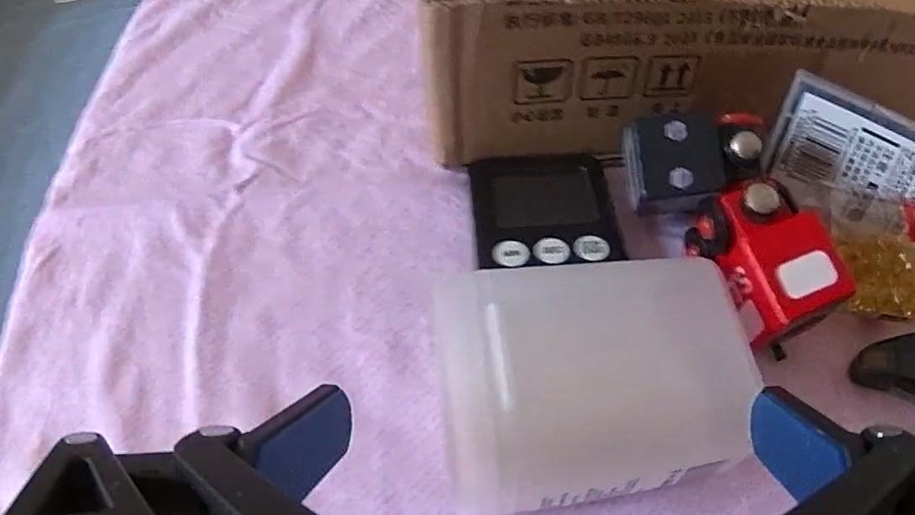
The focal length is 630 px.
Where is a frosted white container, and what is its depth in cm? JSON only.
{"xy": [602, 378], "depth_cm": 15.2}
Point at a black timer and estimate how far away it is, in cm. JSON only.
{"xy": [542, 211], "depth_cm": 22.6}
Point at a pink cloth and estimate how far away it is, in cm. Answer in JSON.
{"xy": [247, 227], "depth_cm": 22.0}
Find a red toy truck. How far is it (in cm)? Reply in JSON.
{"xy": [776, 253], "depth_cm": 17.5}
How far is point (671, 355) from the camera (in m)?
0.158
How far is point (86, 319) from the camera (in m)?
0.187
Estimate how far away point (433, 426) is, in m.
0.183
